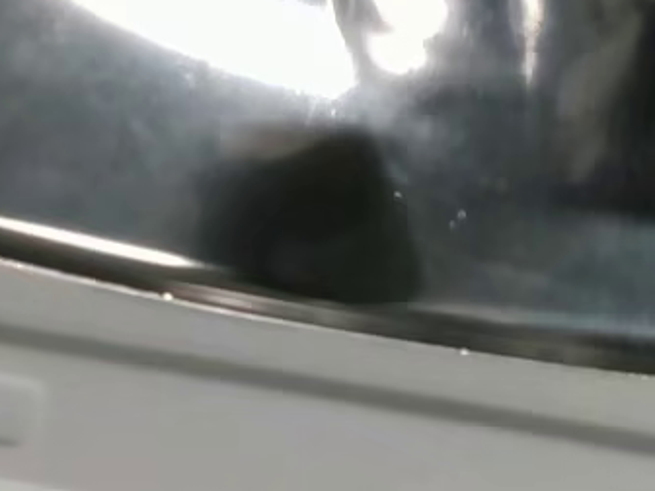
Input: i need the depth for the surface at (332, 454)
Answer in a sentence.
Output: It's about 14.2 cm away.
Input: Looking at this photo, what's the depth of the surface at (488, 456)? Answer in a sentence.
Output: The depth is 14.0 cm.
Input: What is the depth value of the surface at (38, 320)? Answer in a sentence.
Output: It's roughly 15.2 cm from the lens.
Input: Distance between the surface at (570, 421) and the surface at (77, 203) please
Tell me briefly.
Output: Best guess: 6.4 cm.
